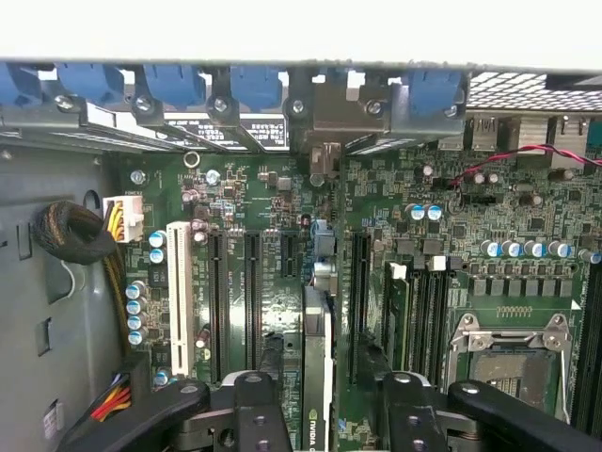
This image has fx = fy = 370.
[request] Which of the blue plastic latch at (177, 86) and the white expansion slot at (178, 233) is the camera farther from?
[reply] the white expansion slot
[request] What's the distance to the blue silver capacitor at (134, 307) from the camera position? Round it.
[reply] 8 inches
